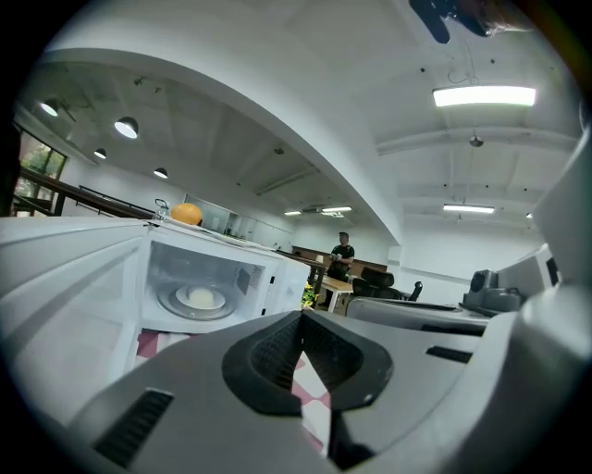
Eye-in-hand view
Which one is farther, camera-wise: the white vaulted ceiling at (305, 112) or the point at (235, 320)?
the white vaulted ceiling at (305, 112)
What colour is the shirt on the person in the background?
The shirt is black.
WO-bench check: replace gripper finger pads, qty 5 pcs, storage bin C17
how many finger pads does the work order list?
5 pcs
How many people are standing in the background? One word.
One
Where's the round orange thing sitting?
on top of the microwave
